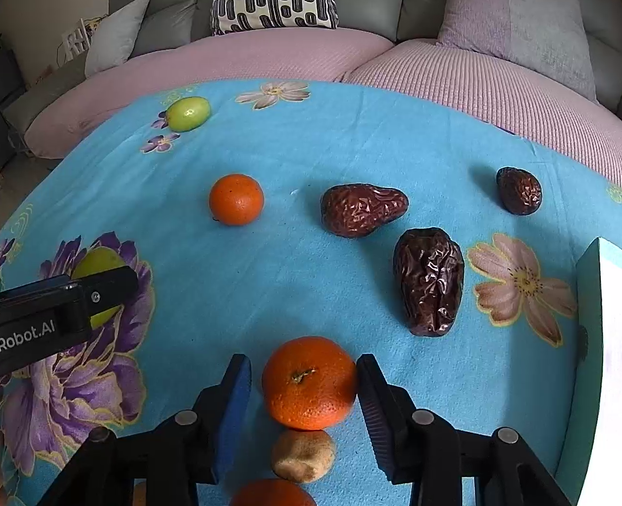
(1) At what distance from the camera does the spot at [206, 333] appear?
(a) 14 centimeters (b) 29 centimeters (c) 62 centimeters
Solution: (a)
(2) At what distance from the camera does the spot at [466, 82] appear?
(a) 10 centimeters (b) 18 centimeters (c) 34 centimeters (d) 5 centimeters
Solution: (c)
(3) At what distance from the camera does the spot at [273, 214] appear?
(a) 19 centimeters (b) 8 centimeters (c) 12 centimeters (d) 5 centimeters
Solution: (a)
(4) At what distance from the camera does the spot at [495, 397] appear?
(a) 11 centimeters (b) 7 centimeters
Solution: (a)
(5) At what distance from the camera does the spot at [364, 157] appear?
(a) 22 centimeters (b) 11 centimeters
Solution: (a)
